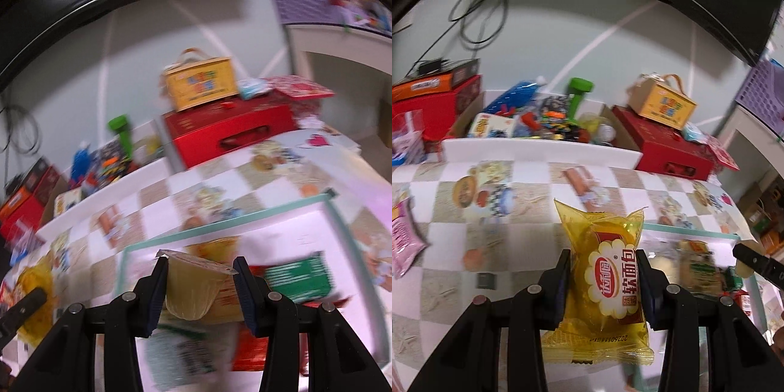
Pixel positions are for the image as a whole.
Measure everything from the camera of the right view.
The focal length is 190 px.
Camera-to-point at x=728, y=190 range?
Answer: 123.7 cm, roughly.
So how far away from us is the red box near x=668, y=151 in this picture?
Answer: Maybe 46.8 cm.
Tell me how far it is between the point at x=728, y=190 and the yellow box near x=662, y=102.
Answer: Around 120.7 cm.
